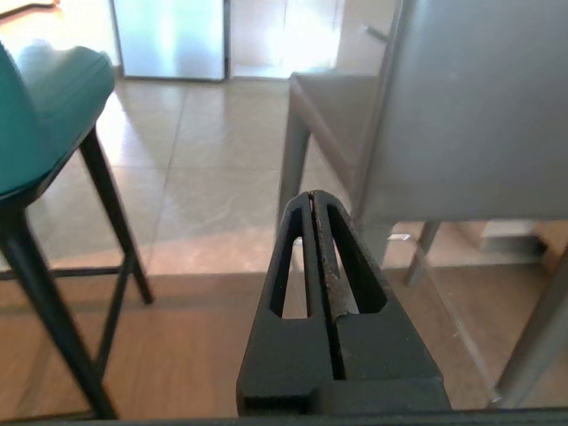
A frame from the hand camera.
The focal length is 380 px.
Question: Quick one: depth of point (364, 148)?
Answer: 369 mm.

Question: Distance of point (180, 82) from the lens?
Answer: 2364 mm.

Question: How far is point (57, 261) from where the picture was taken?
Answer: 1048 mm.

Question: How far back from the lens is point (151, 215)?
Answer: 1253 mm.

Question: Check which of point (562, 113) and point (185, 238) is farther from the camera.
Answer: Point (185, 238).

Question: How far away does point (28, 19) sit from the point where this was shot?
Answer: 3270 mm.

